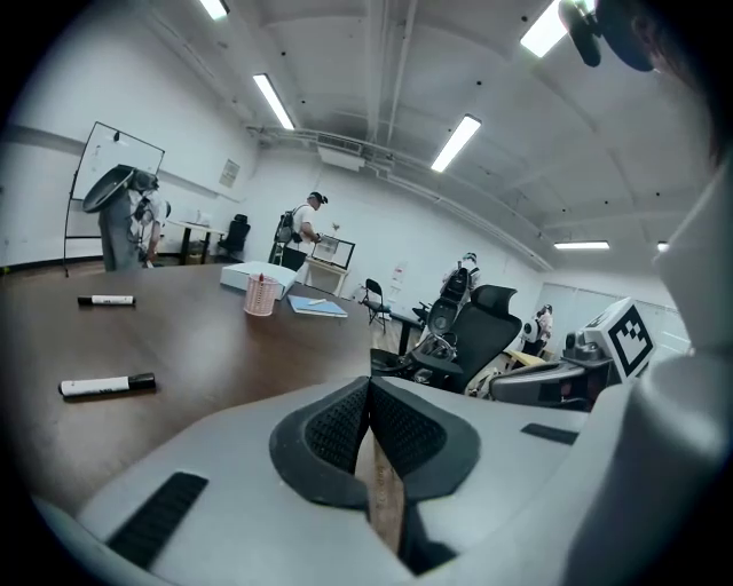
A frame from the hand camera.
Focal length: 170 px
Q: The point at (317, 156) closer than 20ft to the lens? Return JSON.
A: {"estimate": true}
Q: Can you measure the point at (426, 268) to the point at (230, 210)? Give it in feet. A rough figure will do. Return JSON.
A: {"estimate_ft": 16}
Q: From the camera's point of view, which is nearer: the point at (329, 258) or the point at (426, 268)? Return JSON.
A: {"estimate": "point at (329, 258)"}
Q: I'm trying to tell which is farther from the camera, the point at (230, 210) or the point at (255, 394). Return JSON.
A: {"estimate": "point at (230, 210)"}
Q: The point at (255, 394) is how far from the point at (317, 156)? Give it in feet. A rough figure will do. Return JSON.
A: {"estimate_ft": 15}
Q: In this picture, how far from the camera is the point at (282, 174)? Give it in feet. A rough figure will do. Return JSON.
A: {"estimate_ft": 11}
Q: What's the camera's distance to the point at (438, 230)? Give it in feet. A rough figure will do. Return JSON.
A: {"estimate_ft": 12}
